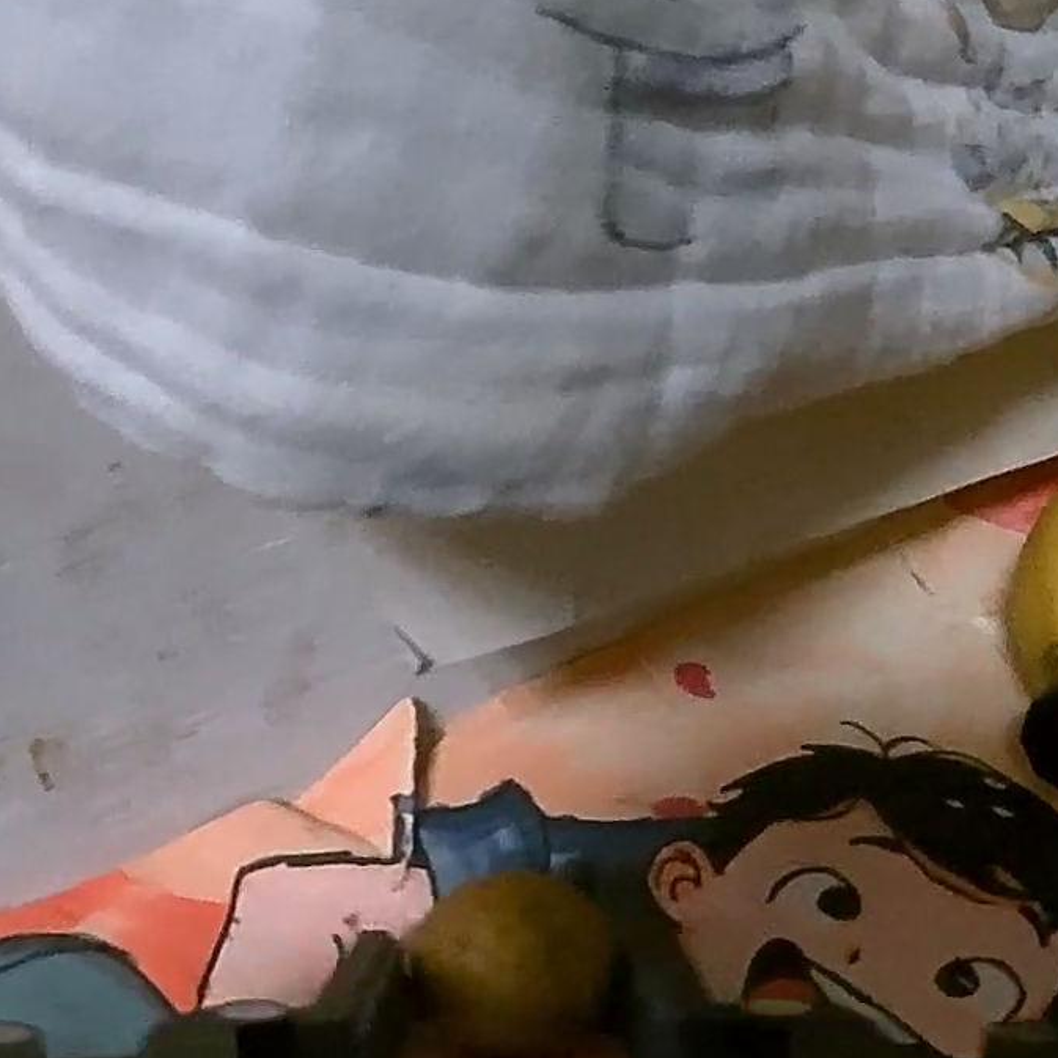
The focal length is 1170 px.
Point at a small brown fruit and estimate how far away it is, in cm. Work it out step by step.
Pixel: (510, 959)
Edges: (430, 1006), (610, 919)
Size in pixels = √((610 - 430)² + (1006 - 919)²) = 200 px
True size ≈ 2.7 cm
Depth = focal length × true size / size in pixels = 1170 × 2.7 / 200 = 15.8 cm
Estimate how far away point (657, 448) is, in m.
0.099
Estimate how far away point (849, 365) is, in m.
0.122
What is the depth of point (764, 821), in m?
0.193
